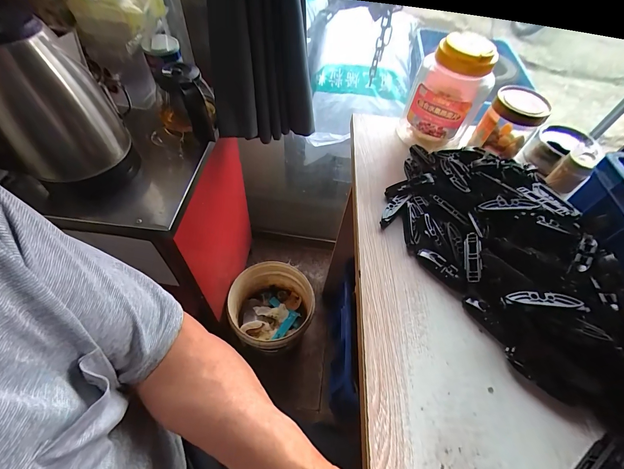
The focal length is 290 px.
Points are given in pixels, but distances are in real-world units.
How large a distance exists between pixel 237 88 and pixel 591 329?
0.619 m

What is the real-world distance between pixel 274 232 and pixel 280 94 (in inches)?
30.90

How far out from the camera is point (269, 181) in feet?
3.997

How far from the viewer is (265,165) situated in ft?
3.637

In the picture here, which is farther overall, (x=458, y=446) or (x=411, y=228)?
(x=411, y=228)

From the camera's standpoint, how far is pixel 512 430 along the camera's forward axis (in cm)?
29.8

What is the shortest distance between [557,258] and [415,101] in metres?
0.321

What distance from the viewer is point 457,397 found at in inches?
12.31

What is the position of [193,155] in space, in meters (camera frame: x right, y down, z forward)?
(-0.233, -0.154, 0.584)

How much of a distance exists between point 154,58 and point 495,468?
2.402 ft

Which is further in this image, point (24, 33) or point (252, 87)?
point (252, 87)

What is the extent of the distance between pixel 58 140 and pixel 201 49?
29.9 cm

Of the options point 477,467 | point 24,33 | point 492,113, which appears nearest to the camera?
point 477,467

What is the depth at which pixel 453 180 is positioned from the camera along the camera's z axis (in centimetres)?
45.9

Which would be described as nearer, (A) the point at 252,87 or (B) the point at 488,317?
(B) the point at 488,317

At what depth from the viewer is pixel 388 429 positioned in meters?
0.291

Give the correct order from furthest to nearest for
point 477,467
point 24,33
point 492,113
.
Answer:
1. point 492,113
2. point 24,33
3. point 477,467

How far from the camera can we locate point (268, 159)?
1.059m

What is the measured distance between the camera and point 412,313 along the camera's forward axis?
14.34 inches

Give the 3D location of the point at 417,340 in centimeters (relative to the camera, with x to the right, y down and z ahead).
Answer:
(12.5, 12.5, 34.6)

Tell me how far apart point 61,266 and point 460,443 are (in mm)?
386

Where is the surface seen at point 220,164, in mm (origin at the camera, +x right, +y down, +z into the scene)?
(-212, -161, 684)

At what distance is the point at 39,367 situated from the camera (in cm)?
20.0
